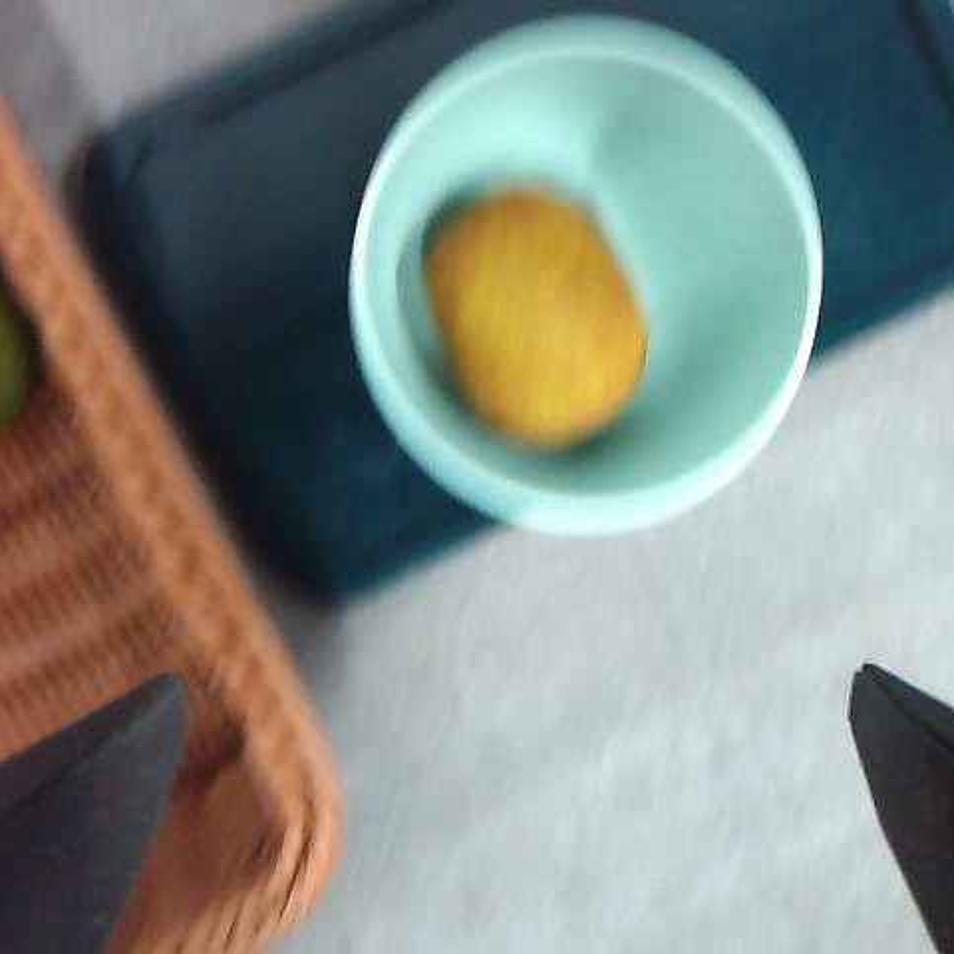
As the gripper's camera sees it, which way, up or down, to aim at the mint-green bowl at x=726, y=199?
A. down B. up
B. up
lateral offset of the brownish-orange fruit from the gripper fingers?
Right by 0.3 cm.
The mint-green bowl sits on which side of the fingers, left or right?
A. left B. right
B. right
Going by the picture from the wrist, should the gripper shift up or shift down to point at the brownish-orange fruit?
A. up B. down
A. up
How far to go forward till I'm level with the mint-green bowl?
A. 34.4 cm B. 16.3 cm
B. 16.3 cm
